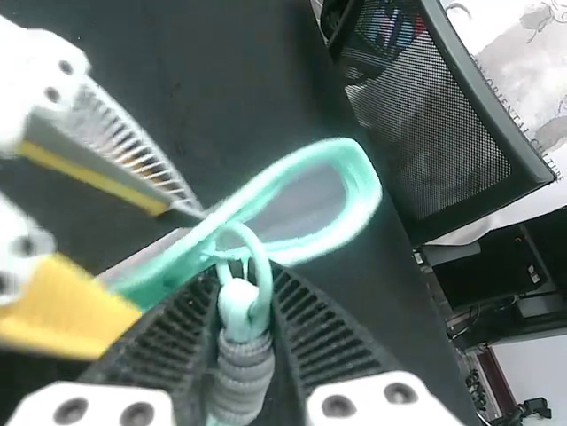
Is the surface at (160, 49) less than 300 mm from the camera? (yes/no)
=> no
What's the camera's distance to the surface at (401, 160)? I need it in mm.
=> around 694 mm
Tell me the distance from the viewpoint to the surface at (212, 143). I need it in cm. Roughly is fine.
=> around 42 cm
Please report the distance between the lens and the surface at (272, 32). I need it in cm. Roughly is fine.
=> around 57 cm
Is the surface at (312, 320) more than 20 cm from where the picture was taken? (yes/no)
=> no
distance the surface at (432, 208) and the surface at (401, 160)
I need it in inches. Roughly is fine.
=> around 4 in
